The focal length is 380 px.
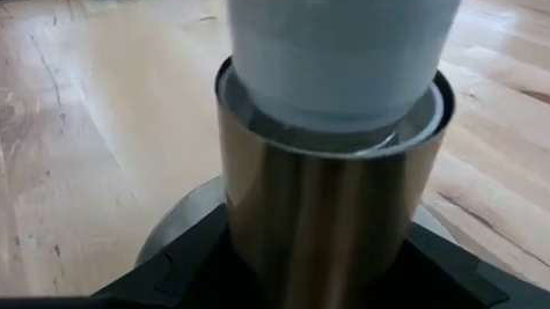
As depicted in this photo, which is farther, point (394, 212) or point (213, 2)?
point (213, 2)

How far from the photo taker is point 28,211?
0.15m

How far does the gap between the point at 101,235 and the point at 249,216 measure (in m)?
0.10

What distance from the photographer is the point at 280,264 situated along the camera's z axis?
0.07 meters

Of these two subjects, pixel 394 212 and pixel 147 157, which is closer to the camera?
pixel 394 212

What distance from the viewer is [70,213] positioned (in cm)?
15.1

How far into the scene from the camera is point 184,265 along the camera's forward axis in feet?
0.22

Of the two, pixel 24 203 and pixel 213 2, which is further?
pixel 213 2

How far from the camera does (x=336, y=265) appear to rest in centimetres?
7.0

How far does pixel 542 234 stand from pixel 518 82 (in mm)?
132

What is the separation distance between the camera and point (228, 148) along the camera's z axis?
0.215ft

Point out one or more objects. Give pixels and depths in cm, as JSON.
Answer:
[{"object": "brass-coloured socket", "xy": [331, 220], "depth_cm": 6.2}]

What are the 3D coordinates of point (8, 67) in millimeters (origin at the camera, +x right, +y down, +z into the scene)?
(-181, -59, 253)

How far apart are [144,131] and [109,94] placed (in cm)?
5.0

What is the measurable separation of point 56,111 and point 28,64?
3.02 inches

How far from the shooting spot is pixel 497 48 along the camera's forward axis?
277 mm

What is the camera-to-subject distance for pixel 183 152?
182 millimetres

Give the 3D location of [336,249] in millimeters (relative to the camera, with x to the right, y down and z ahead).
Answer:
(11, 17, 67)
